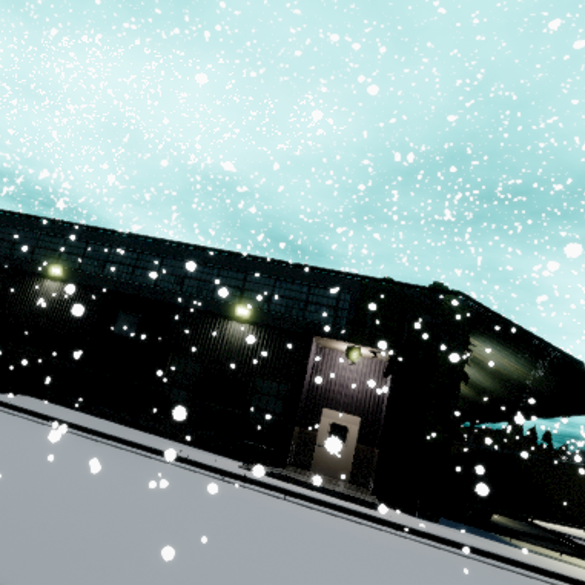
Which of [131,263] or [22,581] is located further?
[131,263]

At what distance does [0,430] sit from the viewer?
39.2 feet

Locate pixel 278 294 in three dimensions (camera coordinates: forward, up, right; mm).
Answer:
(20257, -23, -676)

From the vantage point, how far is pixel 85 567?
5477 mm

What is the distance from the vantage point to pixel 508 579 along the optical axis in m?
12.8

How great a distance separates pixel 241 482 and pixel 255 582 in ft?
27.1

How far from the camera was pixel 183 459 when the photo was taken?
15.1 meters

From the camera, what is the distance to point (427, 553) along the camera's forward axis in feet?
42.7

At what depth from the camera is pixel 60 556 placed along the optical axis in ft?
18.2

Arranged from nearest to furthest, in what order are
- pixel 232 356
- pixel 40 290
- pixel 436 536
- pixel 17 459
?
pixel 17 459 < pixel 436 536 < pixel 232 356 < pixel 40 290

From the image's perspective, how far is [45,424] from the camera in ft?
49.4

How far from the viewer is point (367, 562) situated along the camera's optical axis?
33.0 feet

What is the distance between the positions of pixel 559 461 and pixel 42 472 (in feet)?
78.1

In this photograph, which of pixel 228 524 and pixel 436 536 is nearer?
pixel 228 524

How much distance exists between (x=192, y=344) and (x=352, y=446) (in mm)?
7503

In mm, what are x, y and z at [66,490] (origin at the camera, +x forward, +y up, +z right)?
(8362, -3447, -3965)

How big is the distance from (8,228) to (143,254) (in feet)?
24.5

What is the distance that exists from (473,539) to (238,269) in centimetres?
1210

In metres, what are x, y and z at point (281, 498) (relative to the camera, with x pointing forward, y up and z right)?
(14.50, -5.81, -0.41)

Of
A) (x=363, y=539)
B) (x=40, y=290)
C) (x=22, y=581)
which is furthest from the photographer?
(x=40, y=290)

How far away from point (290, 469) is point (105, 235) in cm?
1275

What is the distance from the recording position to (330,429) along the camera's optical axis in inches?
814
